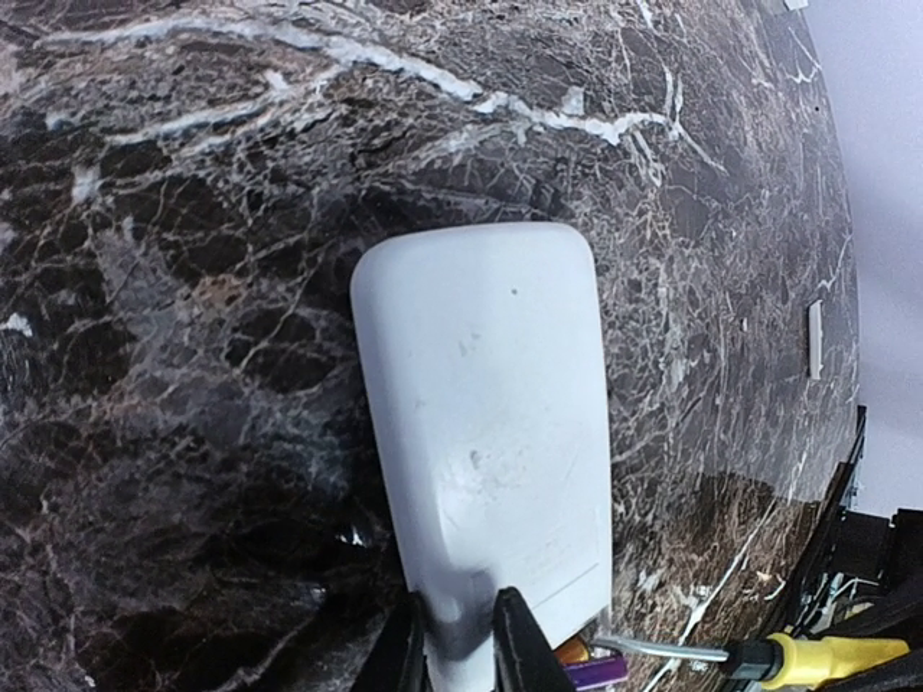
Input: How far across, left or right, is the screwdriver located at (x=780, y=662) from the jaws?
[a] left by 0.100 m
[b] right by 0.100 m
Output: [b]
